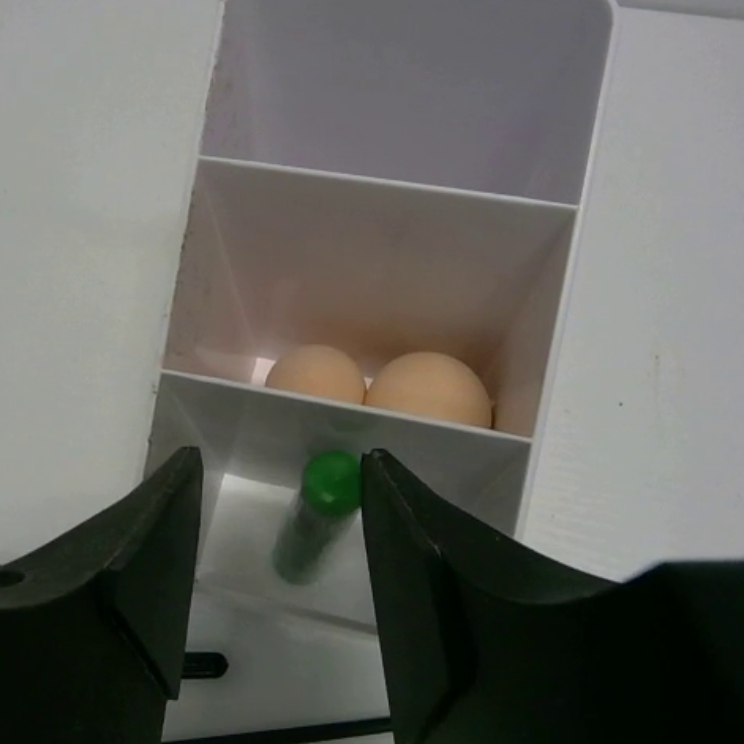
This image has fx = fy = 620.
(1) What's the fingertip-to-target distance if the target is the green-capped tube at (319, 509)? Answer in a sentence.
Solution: I estimate 0.028 metres.
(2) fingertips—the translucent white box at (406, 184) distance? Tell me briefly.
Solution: 0.074 metres from the fingertips.
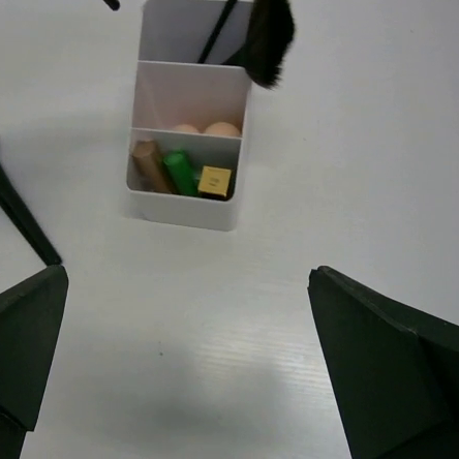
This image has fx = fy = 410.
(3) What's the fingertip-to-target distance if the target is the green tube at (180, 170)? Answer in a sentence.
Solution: I estimate 0.210 metres.
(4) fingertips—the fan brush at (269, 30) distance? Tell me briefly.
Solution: 0.205 metres from the fingertips.
